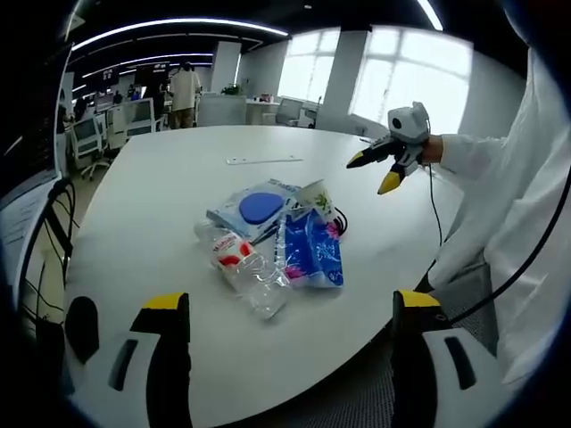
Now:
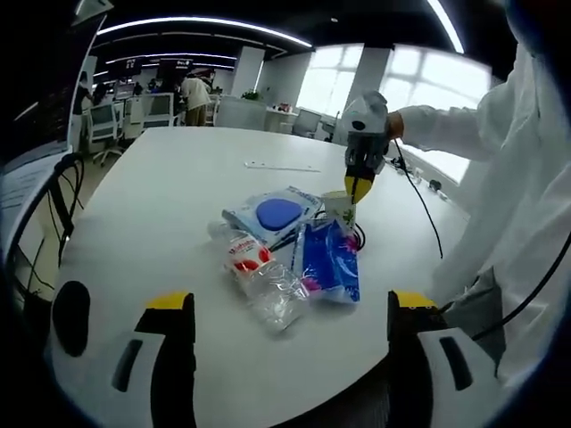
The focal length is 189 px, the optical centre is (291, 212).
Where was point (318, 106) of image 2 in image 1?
[300, 93]
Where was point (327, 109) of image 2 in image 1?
[308, 95]
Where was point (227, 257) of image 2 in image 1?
[213, 254]
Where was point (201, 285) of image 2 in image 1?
[193, 283]
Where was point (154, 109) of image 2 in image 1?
[136, 116]
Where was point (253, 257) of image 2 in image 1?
[235, 252]
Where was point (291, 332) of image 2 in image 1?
[279, 318]
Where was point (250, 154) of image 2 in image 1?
[231, 151]
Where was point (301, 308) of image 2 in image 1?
[286, 295]
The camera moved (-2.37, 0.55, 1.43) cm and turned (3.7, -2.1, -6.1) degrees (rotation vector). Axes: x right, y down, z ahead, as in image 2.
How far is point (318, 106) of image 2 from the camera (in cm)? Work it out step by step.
Same point in image 1: (300, 93)
Lens distortion: too large to triangulate
Depth by eye ≈ 367.9 cm
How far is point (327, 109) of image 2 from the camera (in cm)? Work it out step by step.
Same point in image 1: (308, 95)
Lens distortion: too large to triangulate
Depth by eye ≈ 347.1 cm
